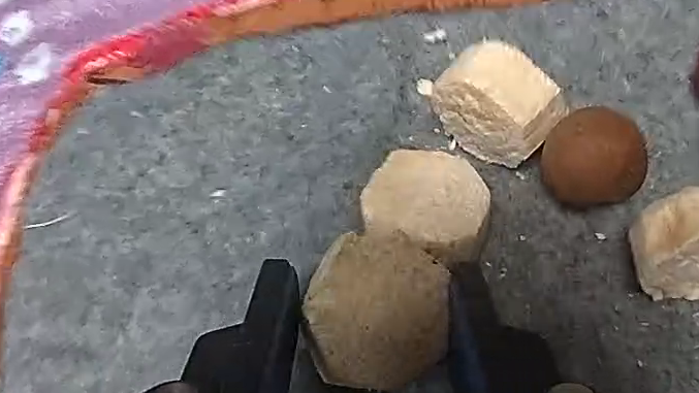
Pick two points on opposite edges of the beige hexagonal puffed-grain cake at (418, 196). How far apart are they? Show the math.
Actual size: about 2.8 cm
Endpoints: (371, 178), (487, 224)
Apparent size = sqrt((487 - 371)^2 + (224 - 178)^2) = 125 px
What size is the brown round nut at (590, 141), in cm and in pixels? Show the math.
Actual size: about 2.2 cm
Endpoints: (585, 107), (601, 205)
Apparent size = sqrt((601 - 585)^2 + (205 - 107)^2) = 99 px
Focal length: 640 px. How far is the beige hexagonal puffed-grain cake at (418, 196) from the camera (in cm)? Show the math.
Distance from the camera = focal length * actual size / apparent size = 640 * 2.8 / 125 = 14.3 cm
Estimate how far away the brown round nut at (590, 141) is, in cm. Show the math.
Distance from the camera = focal length * actual size / apparent size = 640 * 2.2 / 99 = 14.2 cm
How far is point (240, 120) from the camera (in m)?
0.176
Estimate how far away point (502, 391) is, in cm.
8.2
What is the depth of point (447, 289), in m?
0.115
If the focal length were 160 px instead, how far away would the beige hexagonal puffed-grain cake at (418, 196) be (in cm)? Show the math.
Distance from the camera = focal length * actual size / apparent size = 160 * 2.8 / 125 = 3.6 cm
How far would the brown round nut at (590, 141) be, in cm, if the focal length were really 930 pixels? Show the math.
Distance from the camera = focal length * actual size / apparent size = 930 * 2.2 / 99 = 20.7 cm
